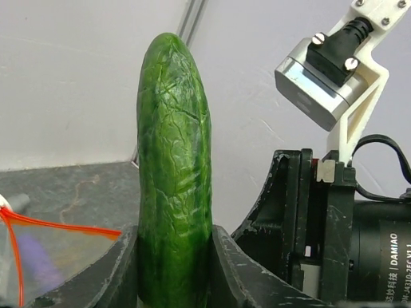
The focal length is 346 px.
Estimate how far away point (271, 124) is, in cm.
65.0
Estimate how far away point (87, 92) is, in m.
0.689
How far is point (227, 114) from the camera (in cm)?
71.3
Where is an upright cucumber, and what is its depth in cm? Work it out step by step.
Pixel: (173, 144)
Opposite edges: (139, 207), (211, 207)
Apparent size = 211 - 139 = 72 px
Physical size: about 2.6 cm
Depth = focal length * physical size / apparent size = 346 * 2.6 / 72 = 12.5 cm
